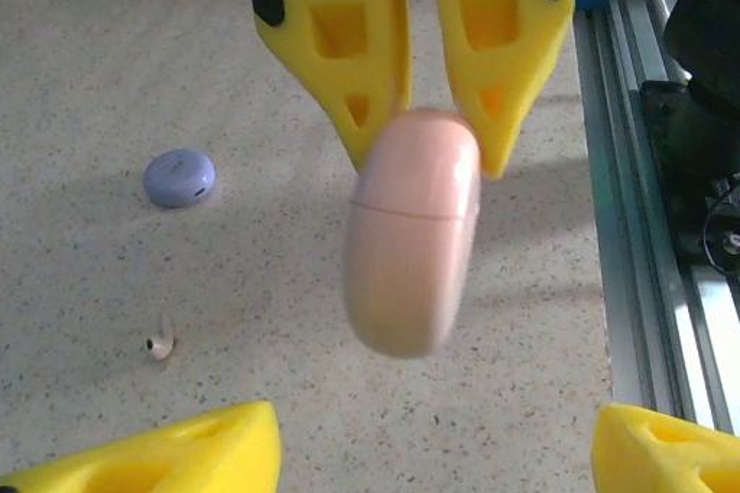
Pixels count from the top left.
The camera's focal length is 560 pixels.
(1) If the pale earbud near <159, 344> marks the destination, how far should the pale pink charging case near <416, 195> travel left/right, up/down and forward/back as the camera sees it? I need it in cm. Round it. Use signs: + is right and up and forward. Format: JSON
Solution: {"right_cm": -15, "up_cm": -7, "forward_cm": 23}
(2) Is the width of the pale pink charging case near <416, 195> over 0.92cm? Format: JSON
Solution: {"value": true}
